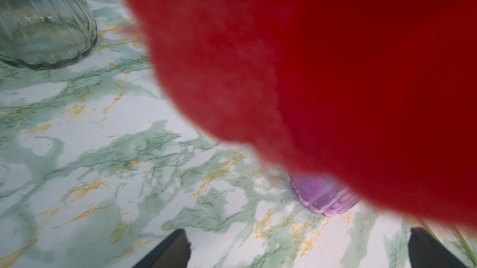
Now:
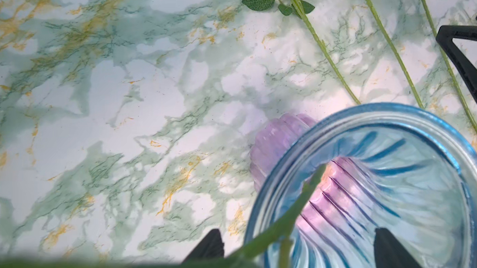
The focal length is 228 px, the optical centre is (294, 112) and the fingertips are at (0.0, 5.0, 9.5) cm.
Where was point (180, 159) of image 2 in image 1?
[226, 152]
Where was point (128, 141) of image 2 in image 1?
[189, 126]
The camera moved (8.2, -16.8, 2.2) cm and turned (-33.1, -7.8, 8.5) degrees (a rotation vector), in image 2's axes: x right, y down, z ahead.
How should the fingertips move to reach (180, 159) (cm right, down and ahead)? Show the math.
Match in image 1: (226, 152)
Lens distortion: small
Corrected for the turn = (226, 152) rotated by (33.1, 7.8, -8.5) degrees = (253, 24)
Shift in y = 24 - 159 = -135 px
Pixels from centre = 24 - 112 = -88 px
Depth = (focal length × move down - pixels from centre × move ahead) / shift = (228 × (-16.8) - (-88) × 2.2) / (-135) = (-3830.4 - (-193.6)) / (-135) = -3636.8 / (-135) = 26.9 cm
Right of the camera ≈ -13.4 cm
Down from the camera ≈ 5.3 cm
From the fingertips = (right, down, depth) - fingertips = (-13.4, 5.3, 26.9) - (0.0, 5.0, 9.5) = (-13.4, 0.3, 17.4) cm
Between the fingers? no
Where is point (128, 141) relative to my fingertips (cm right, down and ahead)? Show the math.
Match in image 1: (189, 126)
Lens distortion: small
Corrected for the turn = (189, 126) rotated by (33.1, 7.8, -8.5) degrees = (208, 2)
Shift in y = 2 - 141 = -139 px
Pixels from centre = 2 - 112 = -110 px
Depth = (focal length × move down - pixels from centre × move ahead) / shift = (228 × (-16.8) - (-110) × 2.2) / (-139) = (-3830.4 - (-242)) / (-139) = -3588.4 / (-139) = 25.8 cm
Right of the camera ≈ -18.9 cm
Down from the camera ≈ 3.1 cm
From the fingertips = (right, down, depth) - fingertips = (-18.9, 3.1, 25.8) - (0.0, 5.0, 9.5) = (-18.9, -1.9, 16.3) cm
Between the fingers? no
